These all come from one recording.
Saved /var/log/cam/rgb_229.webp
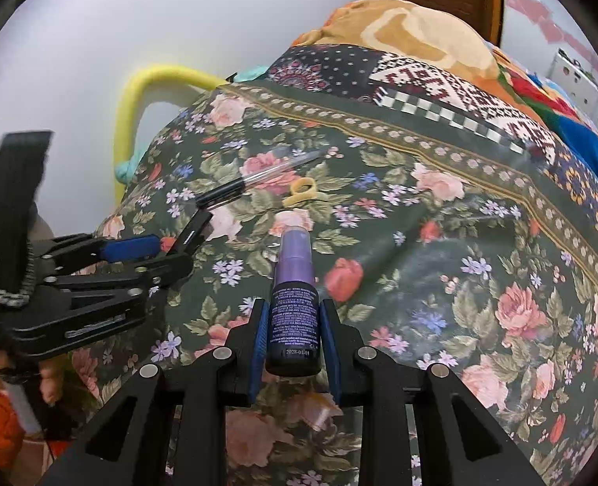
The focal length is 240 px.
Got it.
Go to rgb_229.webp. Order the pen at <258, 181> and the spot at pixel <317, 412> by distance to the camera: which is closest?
spot at pixel <317, 412>
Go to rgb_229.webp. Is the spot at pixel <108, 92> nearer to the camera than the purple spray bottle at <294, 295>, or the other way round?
purple spray bottle at <294, 295>
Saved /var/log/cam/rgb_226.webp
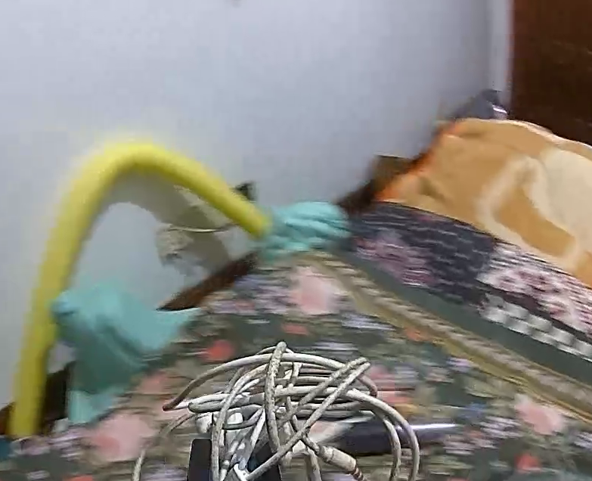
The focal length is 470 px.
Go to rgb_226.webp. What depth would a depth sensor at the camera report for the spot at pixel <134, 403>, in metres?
0.365
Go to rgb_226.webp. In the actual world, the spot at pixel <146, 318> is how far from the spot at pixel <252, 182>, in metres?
0.582
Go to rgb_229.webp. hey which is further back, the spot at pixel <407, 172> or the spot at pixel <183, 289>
spot at pixel <407, 172>
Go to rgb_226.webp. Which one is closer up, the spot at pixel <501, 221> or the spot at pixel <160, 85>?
spot at pixel <501, 221>
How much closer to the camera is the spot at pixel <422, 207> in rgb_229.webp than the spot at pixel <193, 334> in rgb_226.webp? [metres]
0.293
